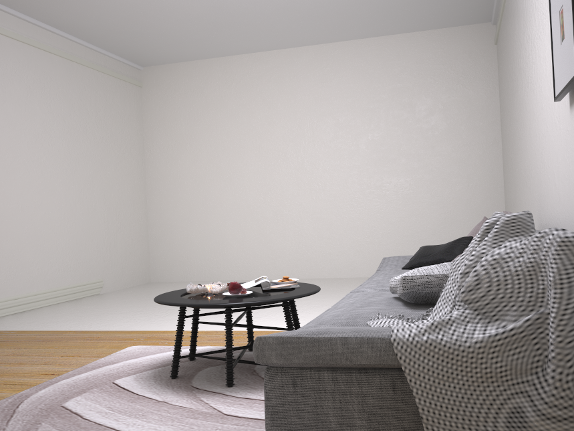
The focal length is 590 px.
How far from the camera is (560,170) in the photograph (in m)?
3.19

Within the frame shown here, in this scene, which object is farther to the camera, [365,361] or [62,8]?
[62,8]

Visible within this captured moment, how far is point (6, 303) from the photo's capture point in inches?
240

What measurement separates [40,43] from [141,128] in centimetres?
227

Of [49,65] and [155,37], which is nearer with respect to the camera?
[49,65]

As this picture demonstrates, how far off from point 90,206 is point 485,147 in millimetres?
5089

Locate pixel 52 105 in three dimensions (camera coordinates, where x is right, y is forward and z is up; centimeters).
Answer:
(-273, 697, 128)

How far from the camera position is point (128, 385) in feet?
10.3

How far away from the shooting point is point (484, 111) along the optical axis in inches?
296

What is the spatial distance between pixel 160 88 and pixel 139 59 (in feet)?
1.69

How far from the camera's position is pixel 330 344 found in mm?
1726

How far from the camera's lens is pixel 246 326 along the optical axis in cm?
336

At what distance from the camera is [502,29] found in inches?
256

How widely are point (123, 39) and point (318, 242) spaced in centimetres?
366

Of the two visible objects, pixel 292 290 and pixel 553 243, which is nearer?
pixel 553 243

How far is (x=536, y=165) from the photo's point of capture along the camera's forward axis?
13.6 feet

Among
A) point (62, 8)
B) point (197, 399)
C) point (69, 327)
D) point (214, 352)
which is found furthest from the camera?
point (62, 8)

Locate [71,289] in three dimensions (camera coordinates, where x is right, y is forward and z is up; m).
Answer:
(-2.55, 7.08, -0.87)

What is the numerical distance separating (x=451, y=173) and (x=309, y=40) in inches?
102

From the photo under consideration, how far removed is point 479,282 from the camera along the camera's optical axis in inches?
67.6

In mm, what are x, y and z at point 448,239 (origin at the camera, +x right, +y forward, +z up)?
(2108, 7666, -318)

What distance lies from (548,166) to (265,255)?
205 inches

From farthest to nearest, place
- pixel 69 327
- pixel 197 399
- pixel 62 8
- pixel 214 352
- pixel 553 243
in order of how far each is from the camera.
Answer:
pixel 62 8
pixel 69 327
pixel 214 352
pixel 197 399
pixel 553 243
